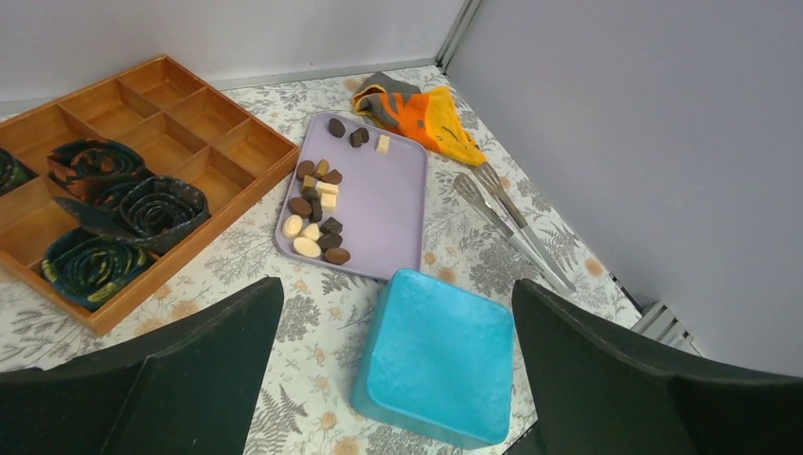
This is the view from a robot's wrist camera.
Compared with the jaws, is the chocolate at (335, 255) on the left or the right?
Horizontally, the chocolate at (335, 255) is offset from the gripper to the left.
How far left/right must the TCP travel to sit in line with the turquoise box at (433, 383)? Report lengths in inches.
To be in line with the turquoise box at (433, 383), the fingertips should slide 1.5 in right.
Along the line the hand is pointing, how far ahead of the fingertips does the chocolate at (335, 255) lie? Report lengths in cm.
For the fingertips to be even with the chocolate at (335, 255), the arm must advance 26.0 cm.
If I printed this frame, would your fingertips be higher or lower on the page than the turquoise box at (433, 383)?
The fingertips are higher in the frame.
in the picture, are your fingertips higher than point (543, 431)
Yes.
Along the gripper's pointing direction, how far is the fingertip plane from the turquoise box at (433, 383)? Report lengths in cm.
Looking down the gripper's axis, the fingertips are behind the turquoise box at (433, 383) by 8.9 cm.
